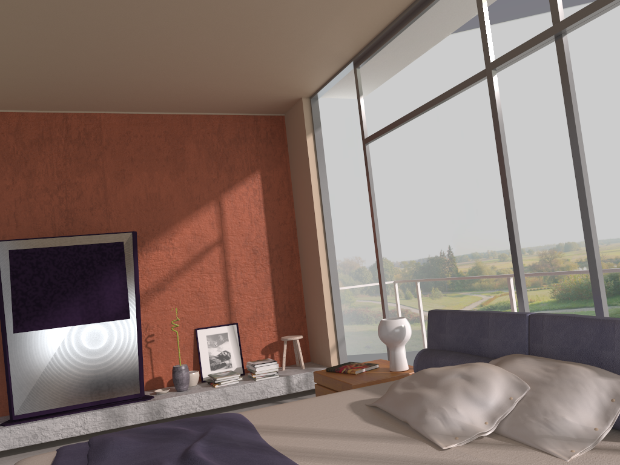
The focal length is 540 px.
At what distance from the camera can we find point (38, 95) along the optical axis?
4.93m

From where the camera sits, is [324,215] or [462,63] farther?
[462,63]

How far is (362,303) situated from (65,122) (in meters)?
18.3

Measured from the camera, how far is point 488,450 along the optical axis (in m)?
1.92

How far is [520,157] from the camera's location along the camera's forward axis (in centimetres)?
2102

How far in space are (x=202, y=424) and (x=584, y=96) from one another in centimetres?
2181

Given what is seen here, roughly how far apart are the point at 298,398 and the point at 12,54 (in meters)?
4.03

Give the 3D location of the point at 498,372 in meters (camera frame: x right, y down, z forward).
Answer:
(0.78, 0.58, 2.23)

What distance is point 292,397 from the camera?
18.4 ft

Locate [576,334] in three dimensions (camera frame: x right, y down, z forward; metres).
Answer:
(1.15, 0.44, 2.32)

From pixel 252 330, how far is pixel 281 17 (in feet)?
10.9

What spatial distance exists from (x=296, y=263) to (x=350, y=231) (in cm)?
1686

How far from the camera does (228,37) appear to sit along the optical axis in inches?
165

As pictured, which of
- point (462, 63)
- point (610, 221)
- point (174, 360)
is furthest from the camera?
point (462, 63)

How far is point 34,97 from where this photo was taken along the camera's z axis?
16.3 feet

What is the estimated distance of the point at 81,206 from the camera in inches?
212

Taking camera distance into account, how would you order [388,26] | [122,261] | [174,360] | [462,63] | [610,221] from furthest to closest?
[462,63], [610,221], [174,360], [122,261], [388,26]

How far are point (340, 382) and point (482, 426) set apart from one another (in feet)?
4.79

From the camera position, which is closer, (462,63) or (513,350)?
(513,350)

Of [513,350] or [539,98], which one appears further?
[539,98]

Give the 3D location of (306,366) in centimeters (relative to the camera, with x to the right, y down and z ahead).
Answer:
(-4, 146, 586)

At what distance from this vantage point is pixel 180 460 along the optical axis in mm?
2053

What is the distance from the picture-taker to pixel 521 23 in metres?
21.2
